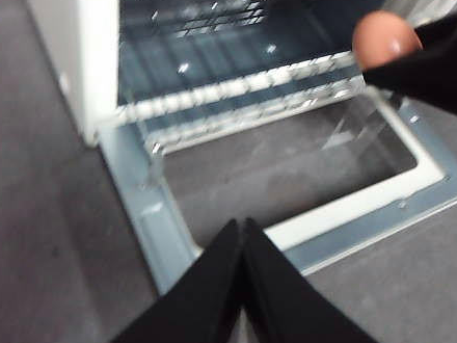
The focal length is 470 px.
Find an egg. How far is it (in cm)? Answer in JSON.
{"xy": [383, 36], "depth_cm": 36.3}
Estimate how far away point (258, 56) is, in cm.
48.0
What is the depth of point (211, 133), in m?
0.413
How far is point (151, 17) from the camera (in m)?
0.455
